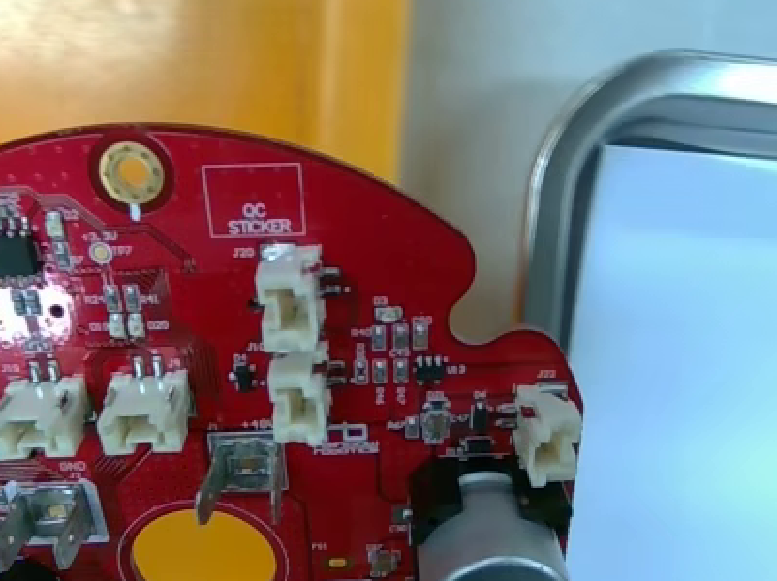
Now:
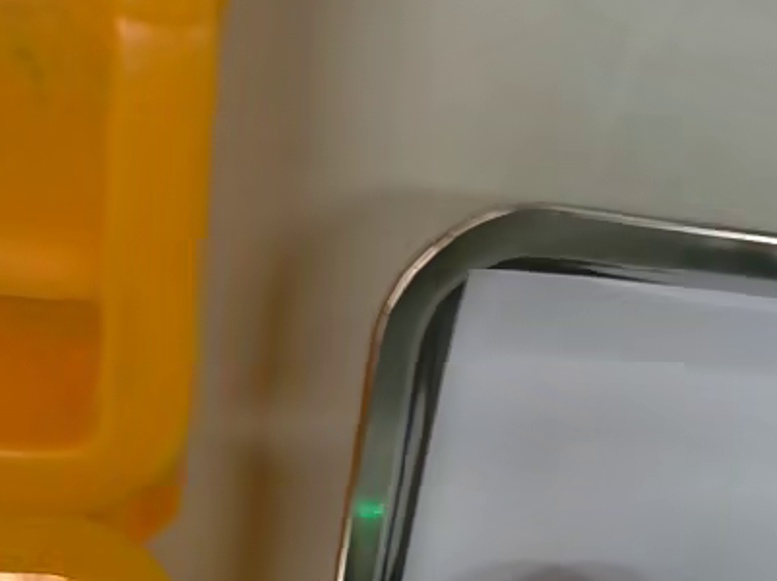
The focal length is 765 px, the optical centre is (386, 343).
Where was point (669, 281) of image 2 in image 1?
out of view
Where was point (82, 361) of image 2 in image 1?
hidden
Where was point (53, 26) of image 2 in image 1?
out of view
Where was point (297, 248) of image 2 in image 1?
[436, 137]
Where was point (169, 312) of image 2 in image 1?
[374, 90]
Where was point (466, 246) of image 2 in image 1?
[605, 90]
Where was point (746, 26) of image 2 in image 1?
out of view
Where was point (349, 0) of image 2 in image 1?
out of view
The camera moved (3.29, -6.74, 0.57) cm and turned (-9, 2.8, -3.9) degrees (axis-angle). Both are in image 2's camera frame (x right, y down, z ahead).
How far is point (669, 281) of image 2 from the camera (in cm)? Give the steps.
In image 1: out of view, so can't triangulate
Depth ~ 21.7 cm
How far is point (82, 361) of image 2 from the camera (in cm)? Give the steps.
In image 1: hidden, so can't triangulate
Depth ~ 17.6 cm
